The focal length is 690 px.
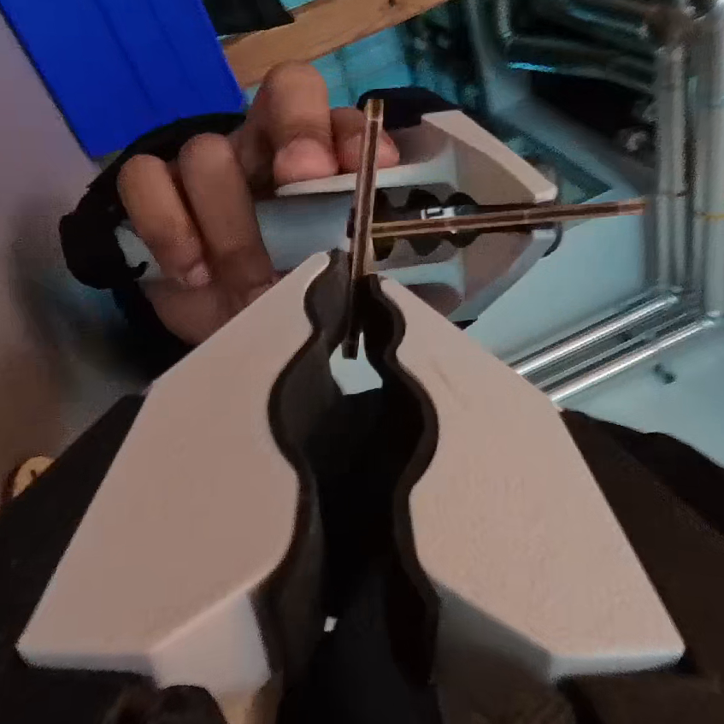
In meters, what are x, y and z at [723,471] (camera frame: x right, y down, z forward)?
(0.204, 0.061, 0.386)

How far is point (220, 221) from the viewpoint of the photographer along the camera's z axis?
21.4 cm

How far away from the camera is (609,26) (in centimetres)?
311.4

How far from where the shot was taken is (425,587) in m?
0.071

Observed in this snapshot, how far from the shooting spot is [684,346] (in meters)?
3.325

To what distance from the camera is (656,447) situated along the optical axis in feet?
1.308

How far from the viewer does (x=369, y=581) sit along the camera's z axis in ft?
1.165

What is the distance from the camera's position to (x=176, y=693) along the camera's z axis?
0.204 ft

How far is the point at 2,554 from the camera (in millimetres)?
75

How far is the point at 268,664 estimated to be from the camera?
71mm
